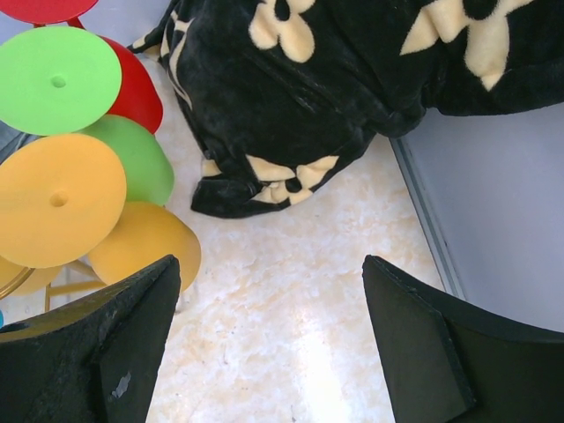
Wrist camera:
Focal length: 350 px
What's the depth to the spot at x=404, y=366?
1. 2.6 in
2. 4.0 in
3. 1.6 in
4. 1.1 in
2.
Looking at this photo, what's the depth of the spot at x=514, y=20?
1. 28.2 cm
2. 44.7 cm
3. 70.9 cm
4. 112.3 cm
1.
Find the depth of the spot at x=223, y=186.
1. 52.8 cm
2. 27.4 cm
1.
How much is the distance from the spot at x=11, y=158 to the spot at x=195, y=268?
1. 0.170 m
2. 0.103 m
1.
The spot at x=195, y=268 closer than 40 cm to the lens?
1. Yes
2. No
1.
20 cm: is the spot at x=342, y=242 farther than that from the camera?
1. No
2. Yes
2.
